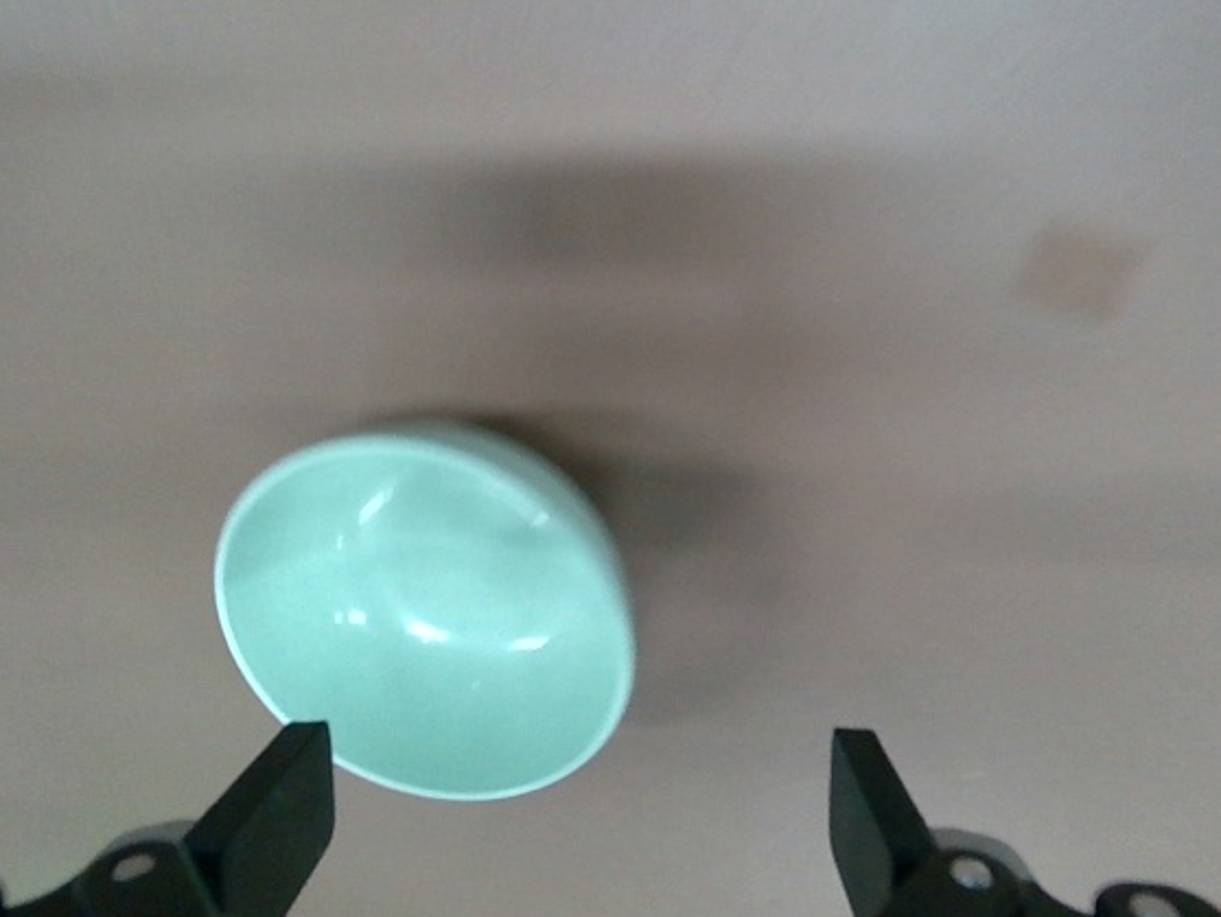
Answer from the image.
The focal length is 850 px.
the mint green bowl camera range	0.299 meters.
